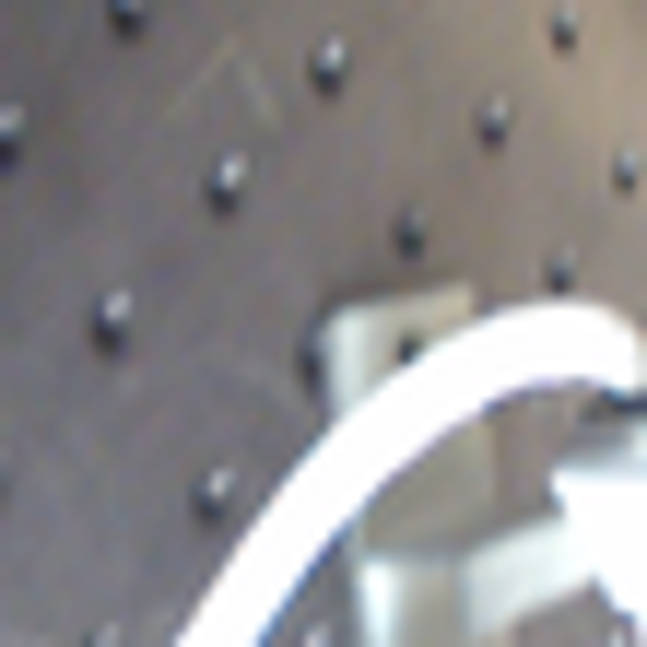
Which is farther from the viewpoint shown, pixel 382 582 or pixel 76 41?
pixel 382 582

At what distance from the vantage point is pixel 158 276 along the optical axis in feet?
0.59

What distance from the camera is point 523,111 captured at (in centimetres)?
22.4

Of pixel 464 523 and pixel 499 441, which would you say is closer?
pixel 464 523

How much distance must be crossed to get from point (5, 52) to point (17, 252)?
21 millimetres

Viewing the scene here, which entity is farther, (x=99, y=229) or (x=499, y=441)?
(x=499, y=441)

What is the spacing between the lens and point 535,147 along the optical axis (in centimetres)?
22.5

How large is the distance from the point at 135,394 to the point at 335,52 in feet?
0.18

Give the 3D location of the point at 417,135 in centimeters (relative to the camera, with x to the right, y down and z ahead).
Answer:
(1.6, -2.4, 20.9)

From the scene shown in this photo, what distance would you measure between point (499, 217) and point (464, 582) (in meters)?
0.06

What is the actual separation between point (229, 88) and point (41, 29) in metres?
0.03

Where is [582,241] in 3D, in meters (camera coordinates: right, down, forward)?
(0.048, -0.012, 0.231)

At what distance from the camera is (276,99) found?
0.636ft

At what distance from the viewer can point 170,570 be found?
17.8cm

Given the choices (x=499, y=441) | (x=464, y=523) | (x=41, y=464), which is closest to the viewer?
(x=41, y=464)

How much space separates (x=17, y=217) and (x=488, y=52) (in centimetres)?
9.1

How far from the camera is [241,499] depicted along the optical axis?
18.5 centimetres

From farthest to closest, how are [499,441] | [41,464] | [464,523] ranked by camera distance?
[499,441], [464,523], [41,464]

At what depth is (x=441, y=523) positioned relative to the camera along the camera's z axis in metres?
0.20

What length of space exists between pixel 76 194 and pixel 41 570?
0.04 m

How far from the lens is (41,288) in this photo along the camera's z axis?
0.556 feet

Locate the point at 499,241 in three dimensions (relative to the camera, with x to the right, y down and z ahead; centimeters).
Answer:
(3.1, -1.1, 21.9)

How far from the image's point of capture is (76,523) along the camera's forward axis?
0.558 feet
